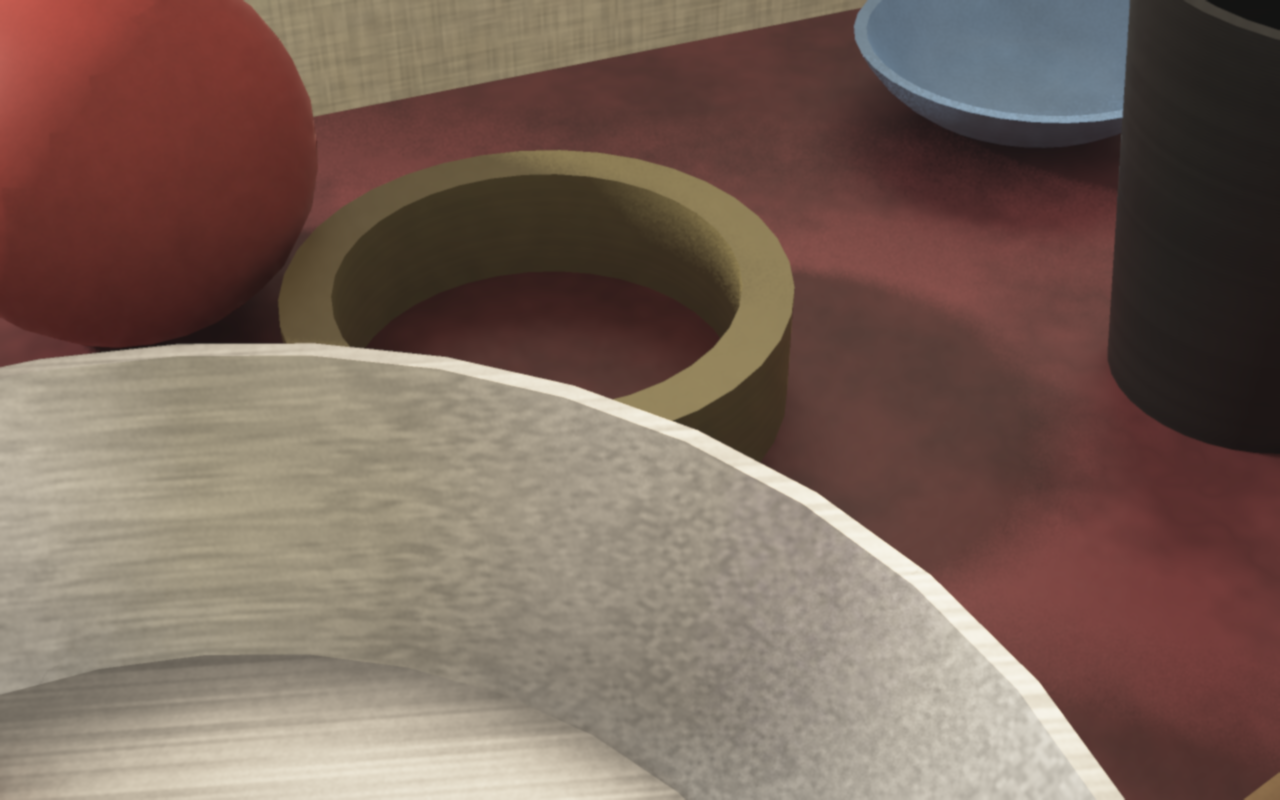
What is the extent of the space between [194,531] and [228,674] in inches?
0.90

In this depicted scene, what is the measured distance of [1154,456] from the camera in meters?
0.30

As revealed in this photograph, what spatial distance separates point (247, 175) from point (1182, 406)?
17.6 centimetres

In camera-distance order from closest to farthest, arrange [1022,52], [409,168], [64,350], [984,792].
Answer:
1. [984,792]
2. [64,350]
3. [409,168]
4. [1022,52]

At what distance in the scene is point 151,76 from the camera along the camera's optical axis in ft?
0.92

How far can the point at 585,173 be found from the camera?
32.9 cm

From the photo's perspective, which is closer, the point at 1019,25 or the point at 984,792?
the point at 984,792

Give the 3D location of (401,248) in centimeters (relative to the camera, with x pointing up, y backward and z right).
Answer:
(3.0, -32.4, -4.8)

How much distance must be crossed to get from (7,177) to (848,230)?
17.4 centimetres

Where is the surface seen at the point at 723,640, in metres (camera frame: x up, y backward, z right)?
(-0.034, -0.228, 0.012)

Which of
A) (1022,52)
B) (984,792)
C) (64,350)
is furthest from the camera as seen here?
(1022,52)

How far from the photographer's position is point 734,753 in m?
0.23

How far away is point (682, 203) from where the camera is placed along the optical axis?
320 mm

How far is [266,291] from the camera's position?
0.34 m

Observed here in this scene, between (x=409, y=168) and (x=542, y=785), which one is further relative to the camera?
(x=409, y=168)

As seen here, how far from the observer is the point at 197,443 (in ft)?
0.82

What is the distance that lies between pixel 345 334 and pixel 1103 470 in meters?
0.14

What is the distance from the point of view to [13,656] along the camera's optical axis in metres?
0.25

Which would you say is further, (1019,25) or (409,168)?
(1019,25)

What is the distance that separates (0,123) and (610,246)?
0.12 meters

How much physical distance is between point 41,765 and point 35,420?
0.05 m

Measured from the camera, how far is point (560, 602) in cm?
24.2

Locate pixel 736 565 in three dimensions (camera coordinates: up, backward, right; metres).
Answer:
(-0.023, -0.227, 0.014)
